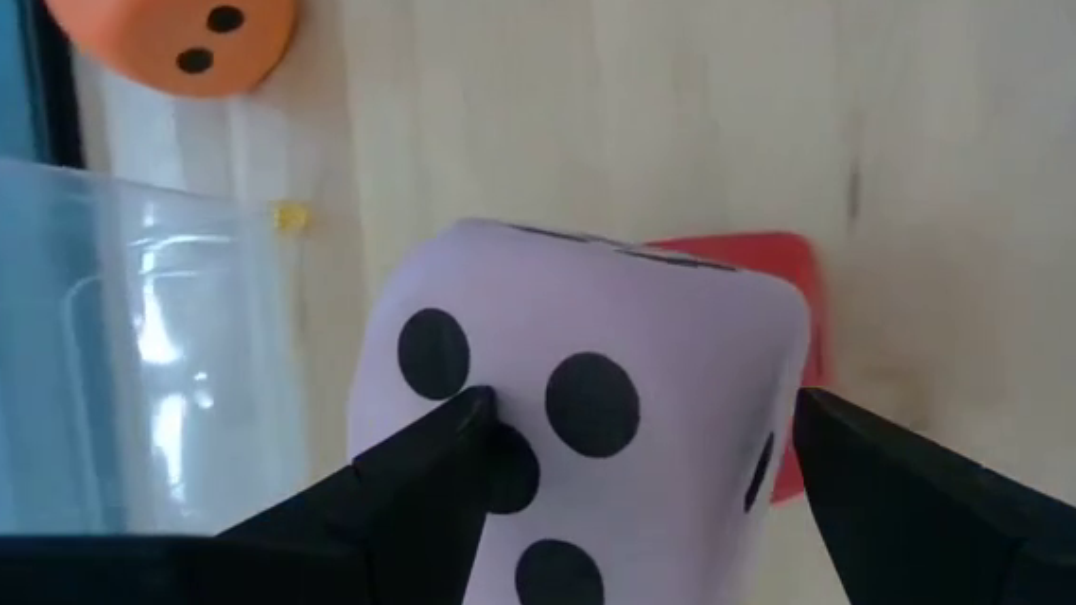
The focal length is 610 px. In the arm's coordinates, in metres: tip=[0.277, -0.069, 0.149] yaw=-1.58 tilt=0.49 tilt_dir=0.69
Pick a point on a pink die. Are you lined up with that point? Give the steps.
Pink die: at (581, 443)
Spot straight below the gripper: (638, 416)
Gap right in the picture ≈ -0.007 m
Gap up in the picture ≈ -0.003 m
Picture right, in the arm's axes = (cos(yaw), sin(yaw)) = (cos(-1.58), sin(-1.58)) = (-0.009, -1.000)
Picture up, in the arm's axes = (-sin(yaw), cos(yaw)) = (1.000, -0.009)
Move = gap right * picture right + gap up * picture up = -0.007 * (-0.009, -1.000) + (-0.003) * (1.000, -0.009) = (-0.003, 0.007) m
New position = tip + move = (0.277, -0.069) + (-0.003, 0.007) = (0.274, -0.062) m
Length of the move = sqrt((-0.003)^2 + 0.007^2) = 0.008 m
Lined up (within 0.02 m)? 0.008 < 0.02, so yes
